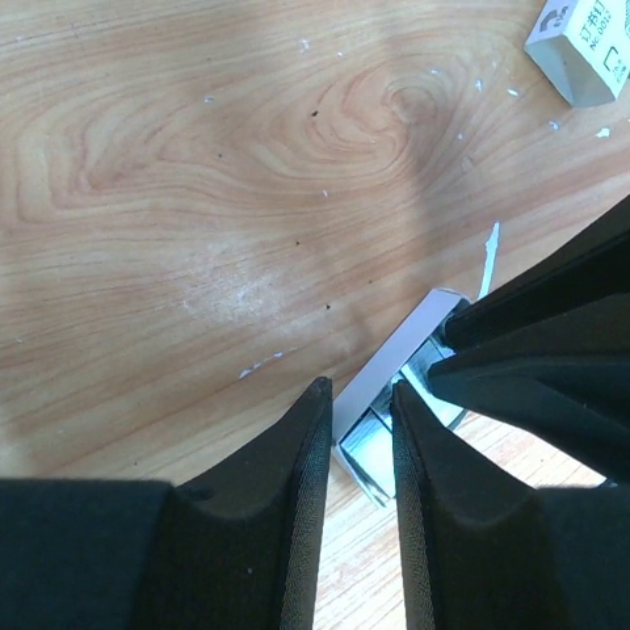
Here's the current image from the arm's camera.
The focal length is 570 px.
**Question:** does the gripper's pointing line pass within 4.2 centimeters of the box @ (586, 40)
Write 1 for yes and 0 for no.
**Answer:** 0

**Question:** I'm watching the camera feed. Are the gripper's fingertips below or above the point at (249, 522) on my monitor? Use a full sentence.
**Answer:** In the 2D image, the gripper's fingertips are above the point at (249, 522).

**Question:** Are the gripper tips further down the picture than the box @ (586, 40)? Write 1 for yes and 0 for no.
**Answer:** 1.

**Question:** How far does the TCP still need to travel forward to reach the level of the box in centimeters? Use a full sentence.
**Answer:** Ignoring sideways offset, the box is ahead of the fingertips along the gripper's axis by 8.5 centimeters.

